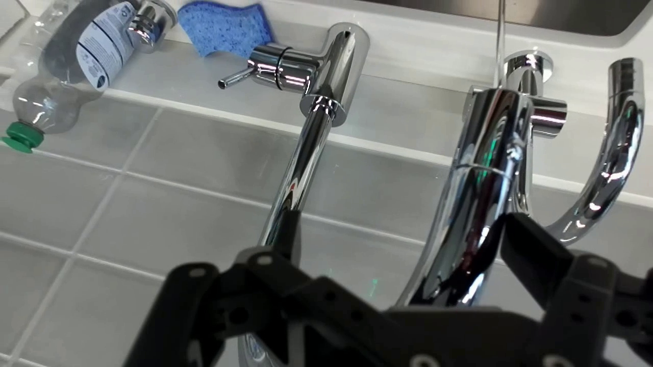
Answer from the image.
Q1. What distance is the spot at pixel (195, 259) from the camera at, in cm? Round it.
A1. I'd say 39 centimeters.

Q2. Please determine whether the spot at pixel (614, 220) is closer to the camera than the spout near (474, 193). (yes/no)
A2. no

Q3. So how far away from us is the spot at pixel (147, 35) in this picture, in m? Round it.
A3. Depth: 0.45 meters.

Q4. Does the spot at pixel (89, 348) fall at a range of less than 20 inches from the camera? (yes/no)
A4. yes

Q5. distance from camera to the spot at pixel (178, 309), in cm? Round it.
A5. Somewhere near 9 centimeters.

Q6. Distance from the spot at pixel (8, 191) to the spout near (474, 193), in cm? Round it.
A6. Best guess: 51 centimeters.

